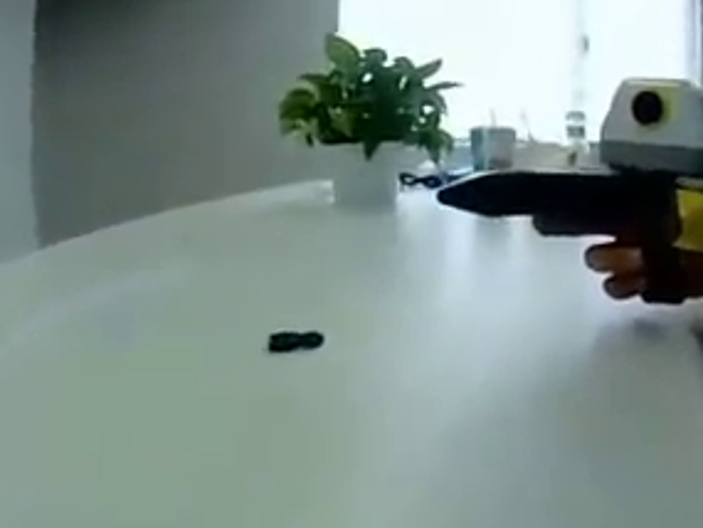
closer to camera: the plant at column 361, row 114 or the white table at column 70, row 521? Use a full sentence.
Of the plant at column 361, row 114 and the white table at column 70, row 521, nearest the camera position is the white table.
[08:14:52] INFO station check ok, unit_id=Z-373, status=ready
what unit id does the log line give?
Z-373
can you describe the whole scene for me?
a pale, smooth table fills most of the view, with a small dark bundled item sitting on it and a leafy green plant in a white pot toward the back. a dark pointed tool with a white and yellow part and some fingers comes in from the right. behind it all are a grey wall and a very bright window, with a few blurry items near it.
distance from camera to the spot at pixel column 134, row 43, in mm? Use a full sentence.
The scene depth at the spot at pixel column 134, row 43 is 2736 mm.
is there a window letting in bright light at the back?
yes, there is
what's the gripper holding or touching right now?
it doesn't seem to be holding or touching anything.
